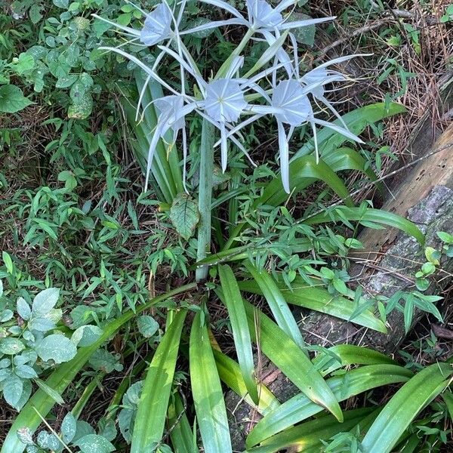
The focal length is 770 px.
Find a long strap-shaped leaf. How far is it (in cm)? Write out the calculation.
Location: (339, 390)
Opposite edges: (247, 437), (401, 366)
Span in pixels = sqrt((401 - 247)^2 + (437 - 366)^2) = 170 px
Real span ≈ 24.0 cm
Depth = focal length * real span / span in pixels = 770 * 24.0 / 170 = 108.7 cm
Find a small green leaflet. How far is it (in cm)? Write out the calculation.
Location: (184, 215)
Opposite edges: (181, 193), (187, 239)
Span in pixels = sqrt((187 - 181)^2 + (239 - 193)^2) = 46 px
Real span ≈ 7.4 cm
Depth = focal length * real span / span in pixels = 770 * 7.4 / 46 = 123.9 cm
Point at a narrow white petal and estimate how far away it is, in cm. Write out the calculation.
Location: (284, 157)
Opposite edges: (281, 122), (286, 192)
Span in pixels = sqrt((286 - 281)^2 + (192 - 122)^2) = 70 px
Real span ≈ 9.2 cm
Depth = focal length * real span / span in pixels = 770 * 9.2 / 70 = 101.2 cm
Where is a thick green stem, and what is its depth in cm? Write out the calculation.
Location: (205, 198)
Opposite edges: (199, 281), (207, 121)
Span in pixels = sqrt((207 - 199)^2 + (281 - 121)^2) = 160 px
Real span ≈ 25.1 cm
Depth = focal length * real span / span in pixels = 770 * 25.1 / 160 = 120.8 cm
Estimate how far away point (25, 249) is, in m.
1.318
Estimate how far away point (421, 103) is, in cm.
137.8
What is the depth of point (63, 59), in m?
1.182
